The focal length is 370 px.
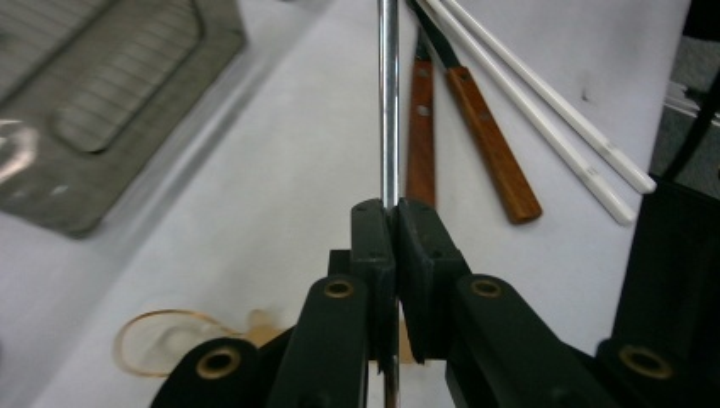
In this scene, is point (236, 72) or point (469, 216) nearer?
point (469, 216)

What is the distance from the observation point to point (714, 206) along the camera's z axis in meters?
0.338

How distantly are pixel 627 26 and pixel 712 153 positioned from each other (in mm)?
1042

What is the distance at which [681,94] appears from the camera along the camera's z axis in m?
1.026

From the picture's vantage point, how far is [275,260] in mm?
180

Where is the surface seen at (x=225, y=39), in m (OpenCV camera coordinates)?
(-0.075, -0.092, 0.205)

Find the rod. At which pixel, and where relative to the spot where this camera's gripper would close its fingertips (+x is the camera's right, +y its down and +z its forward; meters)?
(389,102), offset (-0.002, -0.033, -0.020)

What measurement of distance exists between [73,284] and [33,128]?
79 millimetres

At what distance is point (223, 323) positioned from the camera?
0.168 metres

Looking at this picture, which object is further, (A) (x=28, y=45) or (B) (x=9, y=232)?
(A) (x=28, y=45)

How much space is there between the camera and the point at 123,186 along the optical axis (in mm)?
183

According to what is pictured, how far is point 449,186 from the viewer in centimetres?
19.8

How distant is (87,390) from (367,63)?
8.52 inches

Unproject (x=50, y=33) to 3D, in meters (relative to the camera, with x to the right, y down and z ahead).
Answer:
(-0.186, -0.103, 0.220)

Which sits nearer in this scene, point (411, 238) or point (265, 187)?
point (411, 238)

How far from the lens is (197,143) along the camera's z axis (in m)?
0.201

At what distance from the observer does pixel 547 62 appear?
23.4 centimetres

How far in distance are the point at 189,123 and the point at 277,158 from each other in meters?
0.055
